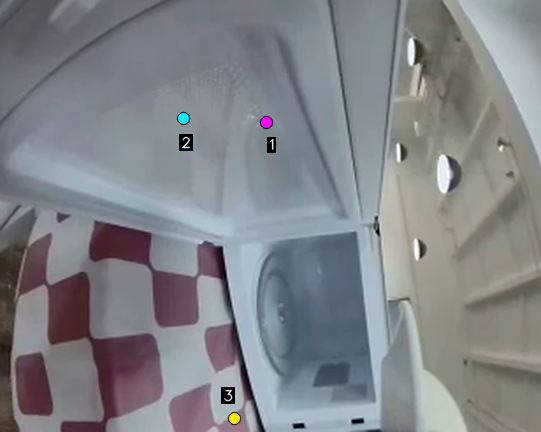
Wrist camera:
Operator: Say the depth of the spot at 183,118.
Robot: Approximately 14.7 centimetres.
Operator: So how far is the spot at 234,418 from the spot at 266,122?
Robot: Approximately 41.1 centimetres.
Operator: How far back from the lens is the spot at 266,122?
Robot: Approximately 15.4 centimetres.
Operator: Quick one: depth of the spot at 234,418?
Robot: Approximately 35.3 centimetres.
